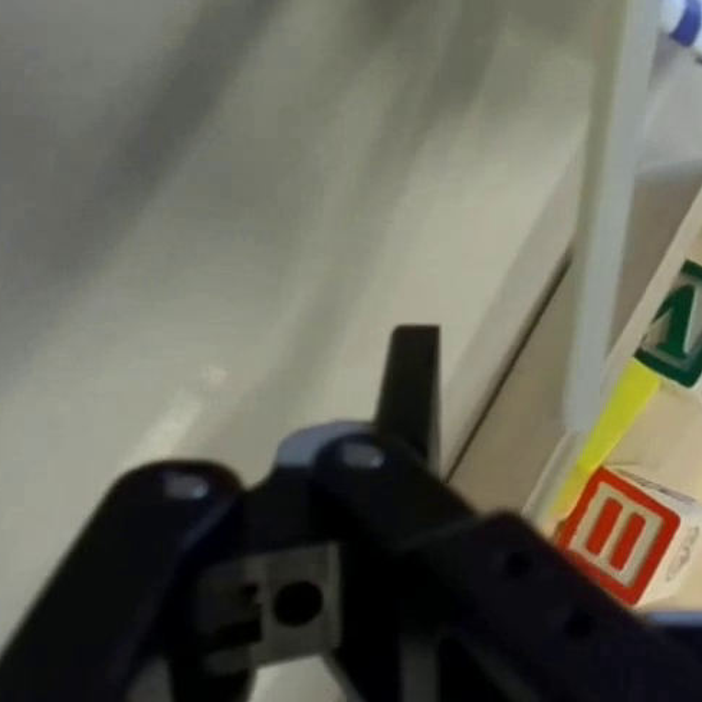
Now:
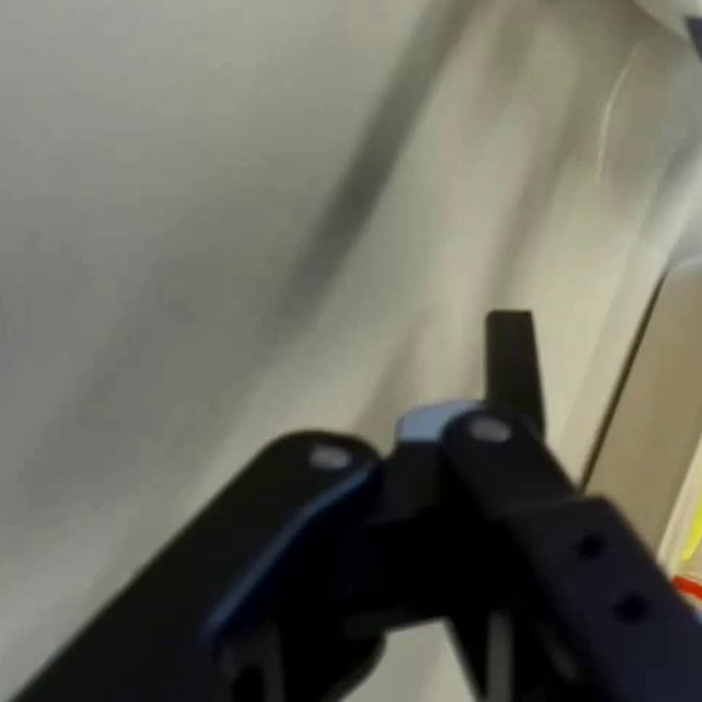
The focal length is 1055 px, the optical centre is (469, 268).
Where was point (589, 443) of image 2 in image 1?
[510, 344]
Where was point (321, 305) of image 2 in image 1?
[148, 209]
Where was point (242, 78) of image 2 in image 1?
out of view
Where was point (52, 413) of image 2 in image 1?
out of view
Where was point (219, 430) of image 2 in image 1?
[16, 332]
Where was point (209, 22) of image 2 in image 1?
out of view
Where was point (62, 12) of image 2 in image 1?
out of view
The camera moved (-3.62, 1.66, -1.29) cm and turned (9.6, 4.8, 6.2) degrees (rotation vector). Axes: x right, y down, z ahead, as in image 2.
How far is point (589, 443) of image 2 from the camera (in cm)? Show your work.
In image 1: (510, 344)
Lens distortion: small
Corrected for the turn = (510, 344) rotated by (-9.6, -4.8, -6.2) degrees = (439, 525)
Disparity in x = 439 - 589 = -150 px
Pixels from centre = 439 - 469 = -30 px
Depth = (focal length × move right - pixels from centre × move ahead) / disparity = (1055 × (-3.62) - (-30) × (-1.29)) / (-150) = (-3819.1 - 38.7) / (-150) = -3857.8 / (-150) = 25.7 cm
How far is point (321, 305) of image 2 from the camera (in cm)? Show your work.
In image 1: (148, 209)
Lens distortion: small
Corrected for the turn = (148, 209) rotated by (-9.6, -4.8, -6.2) degrees = (51, 428)
Disparity in x = 51 - 321 = -270 px
Pixels from centre = 51 - 469 = -418 px
Depth = (focal length × move right - pixels from centre × move ahead) / disparity = (1055 × (-3.62) - (-418) × (-1.29)) / (-270) = (-3819.1 - 539.22) / (-270) = -4358.32 / (-270) = 16.1 cm
